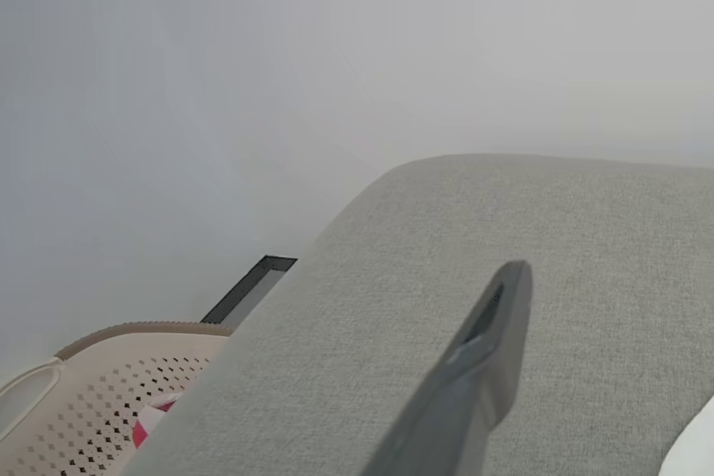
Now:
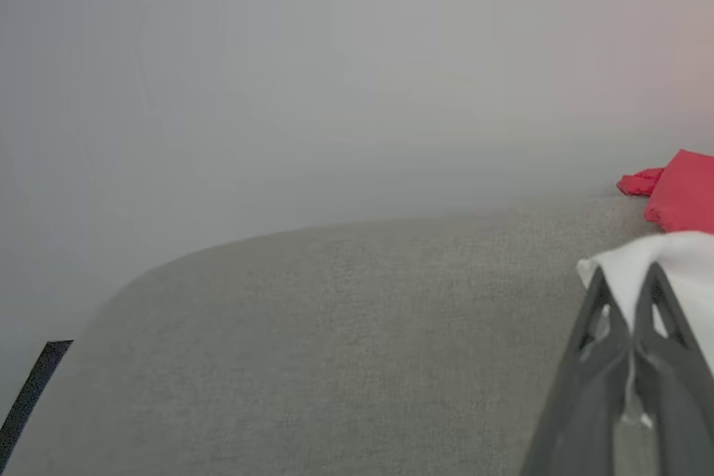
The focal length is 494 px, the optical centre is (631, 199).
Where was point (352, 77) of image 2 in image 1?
[552, 69]
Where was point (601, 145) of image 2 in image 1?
[710, 135]
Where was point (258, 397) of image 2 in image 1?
[504, 209]
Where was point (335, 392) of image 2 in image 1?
[551, 209]
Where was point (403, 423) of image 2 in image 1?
[595, 224]
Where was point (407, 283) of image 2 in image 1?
[590, 171]
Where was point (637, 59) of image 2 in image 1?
out of view
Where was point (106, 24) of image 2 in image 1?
[417, 23]
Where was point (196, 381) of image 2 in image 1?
[466, 201]
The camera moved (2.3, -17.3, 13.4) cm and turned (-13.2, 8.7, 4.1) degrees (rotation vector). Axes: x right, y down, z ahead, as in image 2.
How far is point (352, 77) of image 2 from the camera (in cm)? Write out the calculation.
Match in image 1: (552, 69)
Lens distortion: small
Without the rotation = (552, 69) rotated by (13.2, -8.7, -4.1) degrees = (446, -62)
Parallax in y = -62 − 77 = -139 px
Pixels from centre = -62 − 199 = -261 px
Depth = (focal length × move down − pixels from centre × move ahead) / parallax = (494 × (-17.3) − (-261) × 13.4) / (-139) = (-8546.2 − (-3497.4)) / (-139) = -5048.8 / (-139) = 36.3 cm
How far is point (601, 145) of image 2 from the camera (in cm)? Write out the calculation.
Match in image 1: (710, 135)
Lens distortion: small
Without the rotation = (710, 135) rotated by (13.2, -8.7, -4.1) degrees = (627, 12)
Parallax in y = 12 − 145 = -133 px
Pixels from centre = 12 − 199 = -187 px
Depth = (focal length × move down − pixels from centre × move ahead) / parallax = (494 × (-17.3) − (-187) × 13.4) / (-133) = (-8546.2 − (-2505.8)) / (-133) = -6040.4 / (-133) = 45.4 cm
